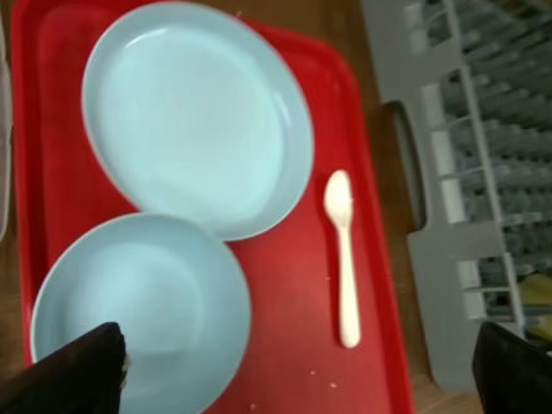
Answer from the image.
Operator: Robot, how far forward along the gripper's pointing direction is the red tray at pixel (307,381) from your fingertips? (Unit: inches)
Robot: 6.4
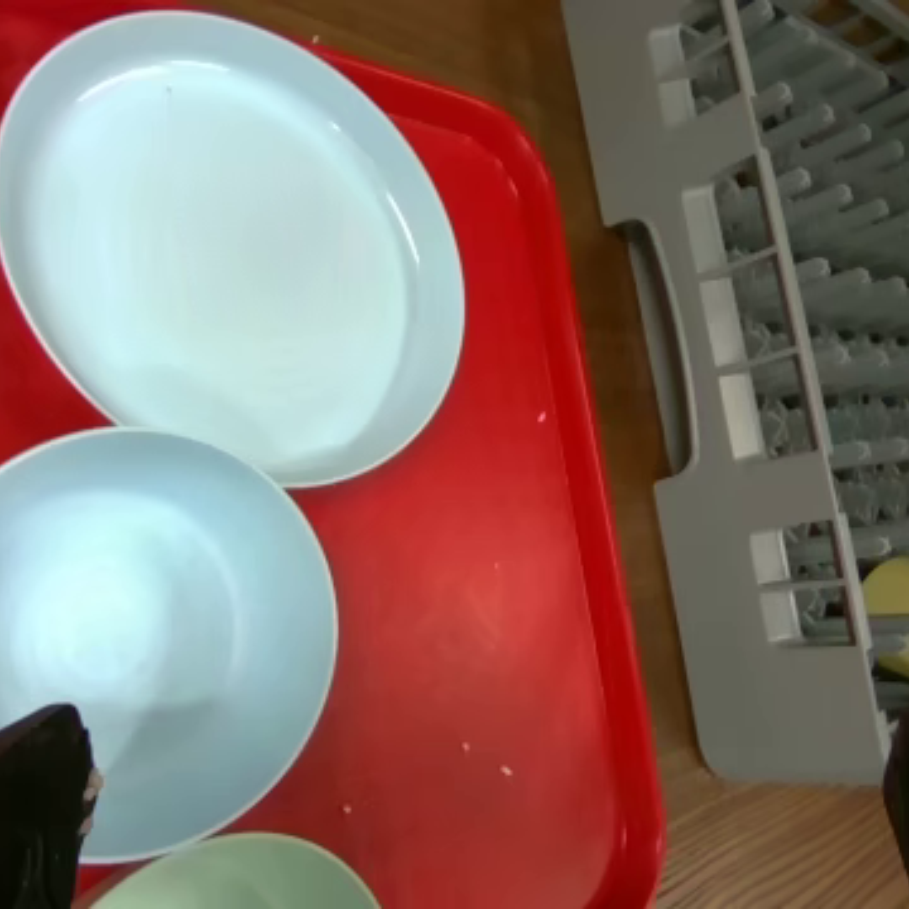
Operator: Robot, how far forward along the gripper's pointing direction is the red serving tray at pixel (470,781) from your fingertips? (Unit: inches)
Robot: 7.0
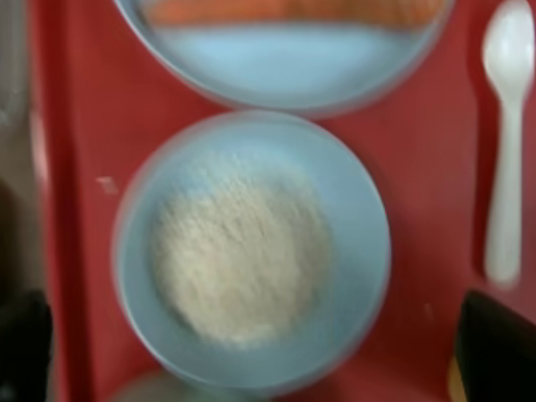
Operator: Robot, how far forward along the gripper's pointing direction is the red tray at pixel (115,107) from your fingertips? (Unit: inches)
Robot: 6.4
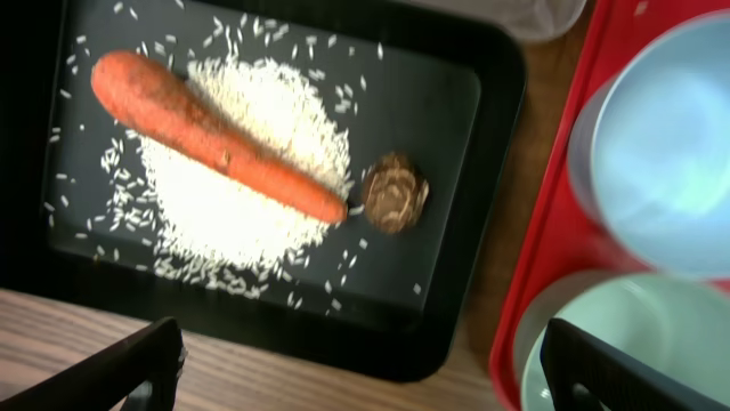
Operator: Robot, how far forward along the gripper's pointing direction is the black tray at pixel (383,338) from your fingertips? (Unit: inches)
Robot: 3.8
